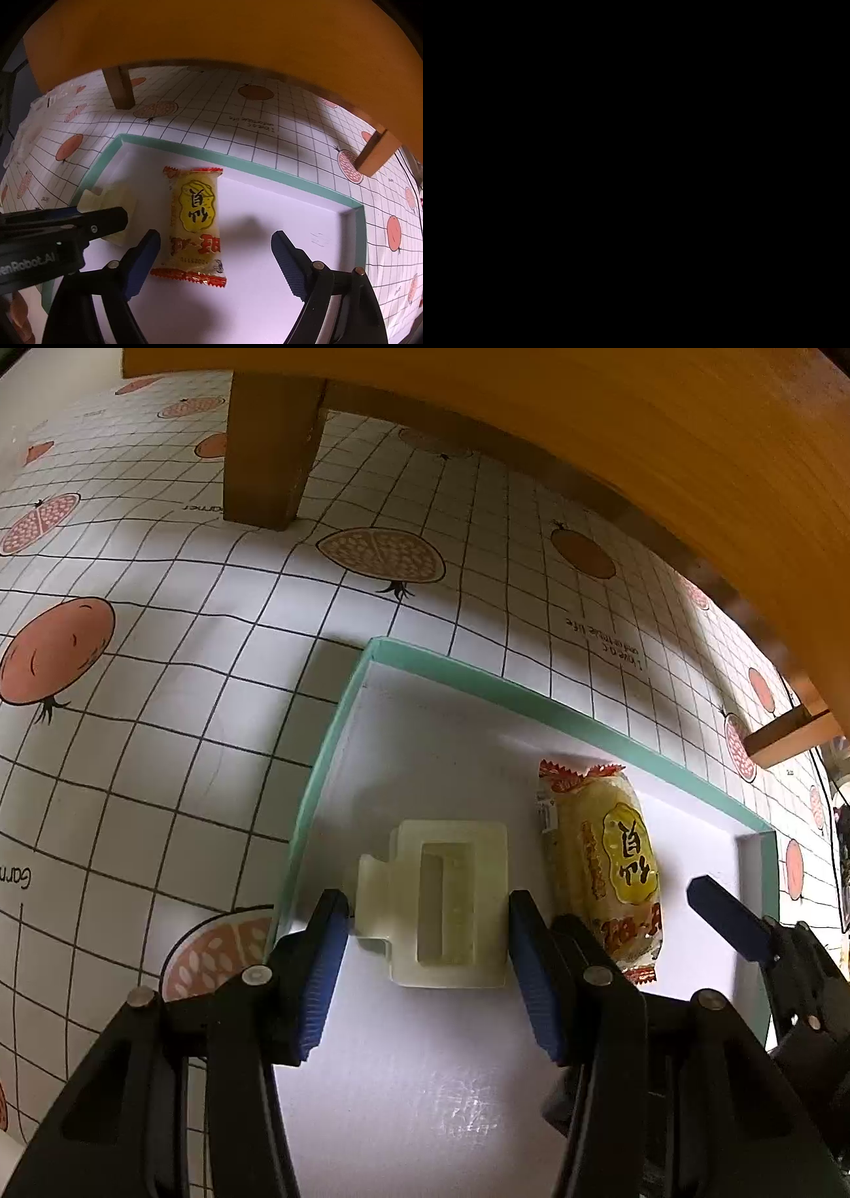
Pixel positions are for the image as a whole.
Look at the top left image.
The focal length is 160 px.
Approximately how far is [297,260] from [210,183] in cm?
8.6

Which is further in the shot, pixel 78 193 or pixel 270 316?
pixel 78 193

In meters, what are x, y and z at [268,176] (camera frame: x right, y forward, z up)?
(0.051, 0.147, 0.010)

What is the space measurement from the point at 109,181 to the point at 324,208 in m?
0.245

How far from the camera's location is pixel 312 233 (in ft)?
0.449

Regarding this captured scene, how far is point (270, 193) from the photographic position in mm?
157

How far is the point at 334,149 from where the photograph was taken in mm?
200

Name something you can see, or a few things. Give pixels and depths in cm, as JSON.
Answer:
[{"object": "drawer floor", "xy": [304, 209], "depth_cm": 15.0}, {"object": "clip", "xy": [116, 195], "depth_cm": 12.5}]

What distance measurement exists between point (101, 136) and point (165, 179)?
0.152 m

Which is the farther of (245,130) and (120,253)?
(245,130)

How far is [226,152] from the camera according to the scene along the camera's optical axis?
0.186 metres

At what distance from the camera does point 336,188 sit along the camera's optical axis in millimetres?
166

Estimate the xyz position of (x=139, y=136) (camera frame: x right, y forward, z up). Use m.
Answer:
(-0.083, 0.160, 0.055)

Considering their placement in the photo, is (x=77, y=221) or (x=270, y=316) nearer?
(x=77, y=221)

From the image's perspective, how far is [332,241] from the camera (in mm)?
131

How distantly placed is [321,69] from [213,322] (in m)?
0.167

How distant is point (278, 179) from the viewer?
14.6 centimetres

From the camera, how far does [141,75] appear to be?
1.051ft
